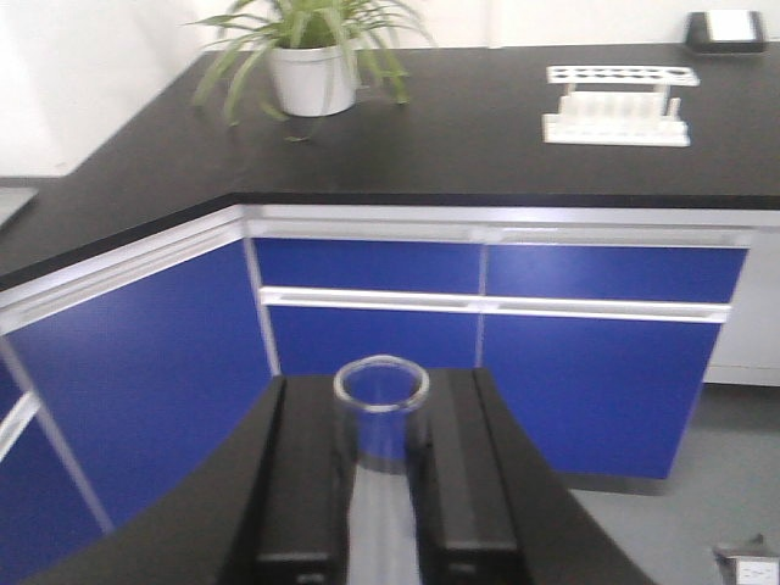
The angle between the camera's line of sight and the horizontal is 39°.
